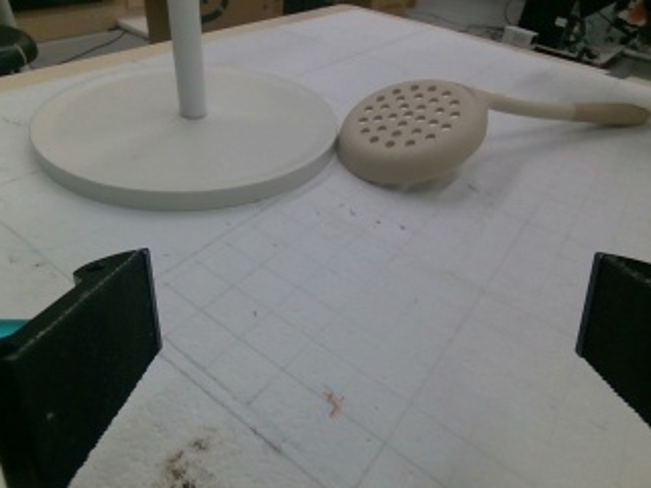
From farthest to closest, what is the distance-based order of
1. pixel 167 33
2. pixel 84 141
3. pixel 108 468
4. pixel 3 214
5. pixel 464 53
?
pixel 167 33, pixel 464 53, pixel 84 141, pixel 3 214, pixel 108 468

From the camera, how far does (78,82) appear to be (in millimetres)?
372

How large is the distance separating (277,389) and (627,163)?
0.342m

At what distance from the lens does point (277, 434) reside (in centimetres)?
15.6

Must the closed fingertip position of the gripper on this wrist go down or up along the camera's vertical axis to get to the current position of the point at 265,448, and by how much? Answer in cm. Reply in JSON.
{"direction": "down", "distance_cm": 6.3}

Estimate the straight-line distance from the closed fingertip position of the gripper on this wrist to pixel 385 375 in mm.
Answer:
82

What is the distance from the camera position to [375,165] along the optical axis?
0.284 meters

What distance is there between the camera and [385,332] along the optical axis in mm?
197

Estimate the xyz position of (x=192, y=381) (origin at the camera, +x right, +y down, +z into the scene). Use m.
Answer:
(-0.051, 0.053, 0.169)

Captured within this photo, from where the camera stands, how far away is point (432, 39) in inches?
23.07

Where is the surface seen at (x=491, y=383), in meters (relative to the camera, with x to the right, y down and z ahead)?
(0.068, 0.057, 0.181)

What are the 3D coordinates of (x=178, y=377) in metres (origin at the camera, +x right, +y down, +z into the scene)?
(-0.057, 0.051, 0.169)

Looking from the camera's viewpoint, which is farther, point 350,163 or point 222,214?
point 350,163

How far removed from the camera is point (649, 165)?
1.167 feet

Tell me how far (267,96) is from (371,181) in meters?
0.129

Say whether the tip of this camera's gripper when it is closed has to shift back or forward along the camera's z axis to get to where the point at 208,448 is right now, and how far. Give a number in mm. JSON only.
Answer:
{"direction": "forward", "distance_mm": 36}

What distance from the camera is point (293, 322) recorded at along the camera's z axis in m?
0.196

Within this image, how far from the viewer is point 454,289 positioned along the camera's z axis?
22.2cm

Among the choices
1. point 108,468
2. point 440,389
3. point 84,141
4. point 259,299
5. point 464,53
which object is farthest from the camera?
point 464,53

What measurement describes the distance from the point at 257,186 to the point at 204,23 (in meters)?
1.770

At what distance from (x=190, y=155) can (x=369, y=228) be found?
4.79 inches

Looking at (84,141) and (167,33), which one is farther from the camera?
(167,33)

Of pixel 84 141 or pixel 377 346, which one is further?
pixel 84 141

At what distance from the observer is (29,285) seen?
0.645 feet

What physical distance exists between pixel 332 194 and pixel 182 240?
0.319 feet

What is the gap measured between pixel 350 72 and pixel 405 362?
1.163 ft

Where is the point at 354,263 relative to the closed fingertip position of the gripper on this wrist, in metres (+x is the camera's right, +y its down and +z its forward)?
(0.006, 0.003, 0.116)
